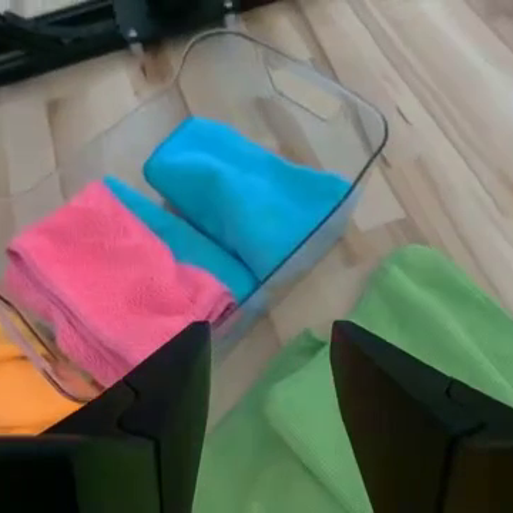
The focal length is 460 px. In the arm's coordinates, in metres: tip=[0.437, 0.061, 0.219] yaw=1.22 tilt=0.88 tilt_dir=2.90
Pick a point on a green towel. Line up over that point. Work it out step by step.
Green towel: at (452, 342)
Going straight down, the gripper lands at: (291, 445)
Offset right in the picture ≈ 0.113 m
Offset up in the picture ≈ 0.069 m
Picture right, in the arm's axes = (cos(yaw), sin(yaw)) = (cos(1.22), sin(1.22)) = (0.344, 0.939)
Picture up, in the arm's axes = (-sin(yaw), cos(yaw)) = (-0.939, 0.344)
Move = offset right × picture right + offset up × picture up = 0.113 × (0.344, 0.939) + 0.069 × (-0.939, 0.344) = (-0.026, 0.130) m
Target = tip + move = (0.437, 0.061) + (-0.026, 0.130) = (0.411, 0.191) m
Distance to move = √((-0.026)² + 0.130²) = 0.133 m
Lined up to begin with (within 0.02 m)? 0.133 ≥ 0.02, so no
